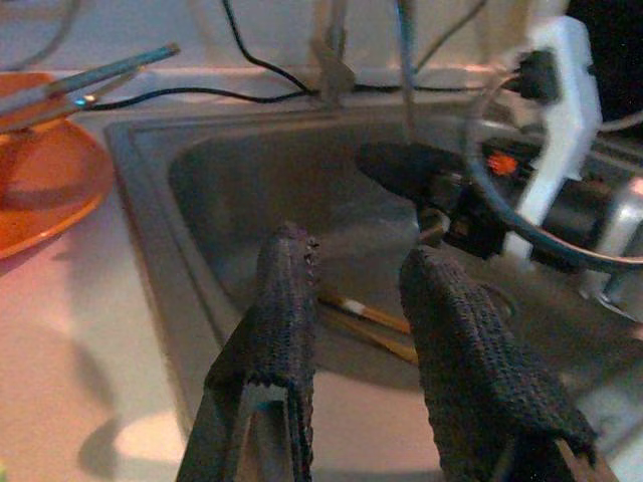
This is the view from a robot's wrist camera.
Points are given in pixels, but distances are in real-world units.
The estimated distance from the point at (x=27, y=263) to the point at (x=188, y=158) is 175 mm.
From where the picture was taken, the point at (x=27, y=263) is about 215 mm away.
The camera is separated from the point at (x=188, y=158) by 362 mm.
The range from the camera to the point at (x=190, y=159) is 366 mm.
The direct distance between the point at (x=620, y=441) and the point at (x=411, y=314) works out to 142 mm.
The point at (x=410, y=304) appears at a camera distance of 95 mm.
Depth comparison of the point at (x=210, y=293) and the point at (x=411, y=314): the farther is the point at (x=210, y=293).
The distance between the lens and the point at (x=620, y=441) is 167 mm.
